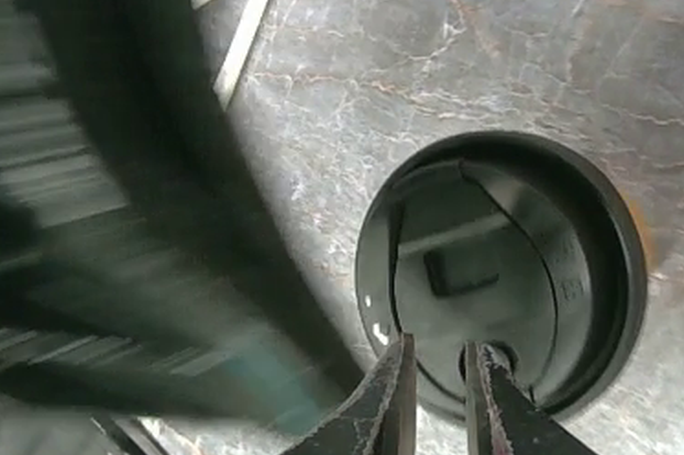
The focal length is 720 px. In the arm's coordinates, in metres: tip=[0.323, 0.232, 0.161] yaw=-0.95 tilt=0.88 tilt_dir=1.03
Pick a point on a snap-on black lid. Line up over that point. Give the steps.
Snap-on black lid: at (499, 241)
Where the gripper would land: (520, 324)
Error right in the image ≈ -0.005 m
Error up in the image ≈ 0.022 m
Image right, in the arm's axes = (cos(yaw), sin(yaw)) = (cos(-0.95), sin(-0.95)) = (0.582, -0.813)
Image up, in the arm's axes = (-sin(yaw), cos(yaw)) = (0.813, 0.582)
Move = error right × image right + error up × image up = -0.005 × (0.582, -0.813) + 0.022 × (0.813, 0.582) = (0.015, 0.017) m
New position = tip + move = (0.323, 0.232) + (0.015, 0.017) = (0.338, 0.249) m
Length of the move = √(0.015² + 0.017²) = 0.023 m
Lined up before the move (within 0.02 m)? 0.023 ≥ 0.02, so no
